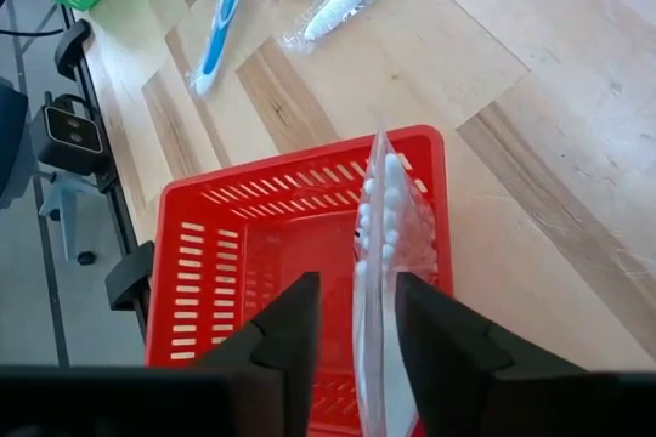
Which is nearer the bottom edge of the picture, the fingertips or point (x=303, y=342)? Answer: point (x=303, y=342)
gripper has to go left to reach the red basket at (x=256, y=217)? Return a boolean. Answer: true
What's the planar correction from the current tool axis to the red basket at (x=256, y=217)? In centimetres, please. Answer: 5.0cm left, then 2.9cm down
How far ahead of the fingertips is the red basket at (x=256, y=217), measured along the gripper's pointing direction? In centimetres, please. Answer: approximately 13.3cm
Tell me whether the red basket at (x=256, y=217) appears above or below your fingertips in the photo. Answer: above
